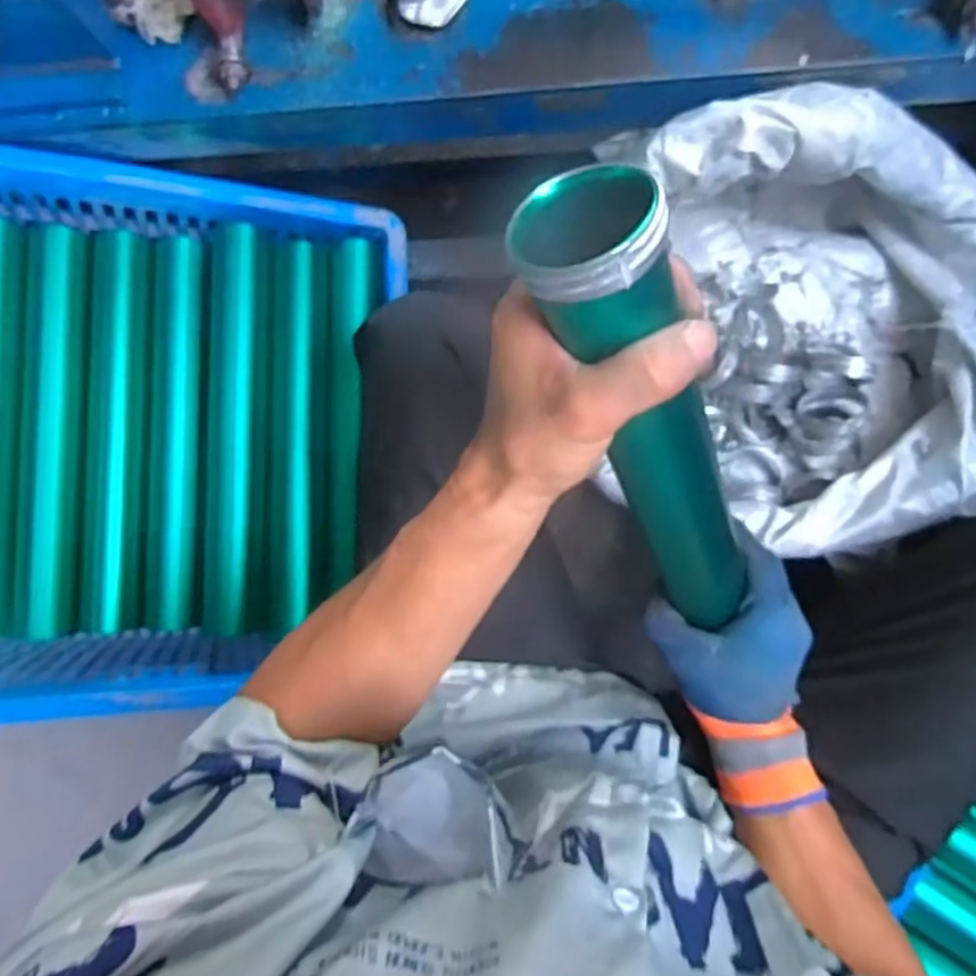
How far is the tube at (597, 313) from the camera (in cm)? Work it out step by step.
Endpoints: (602, 163), (705, 630)
True size ≈ 23.6 cm
Size in pixels = √((705 - 602)² + (630 - 163)²) = 478 px
Focal length ≈ 730 px
Distance from the camera = focal length × true size / size in pixels = 730 × 23.6 / 478 = 36.0 cm
